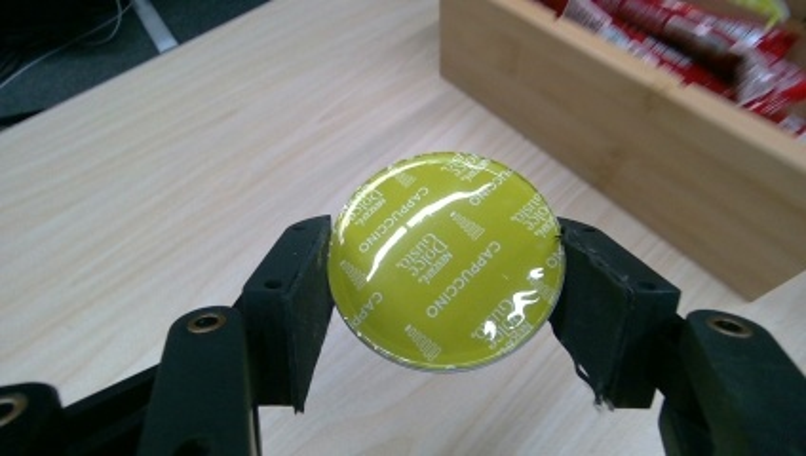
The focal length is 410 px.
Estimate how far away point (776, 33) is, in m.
0.19
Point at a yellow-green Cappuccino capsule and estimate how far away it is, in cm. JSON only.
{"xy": [445, 263], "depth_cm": 8.2}
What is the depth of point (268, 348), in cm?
6.9
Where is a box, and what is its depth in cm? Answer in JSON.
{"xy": [692, 162], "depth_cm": 17.8}
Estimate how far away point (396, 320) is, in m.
0.08
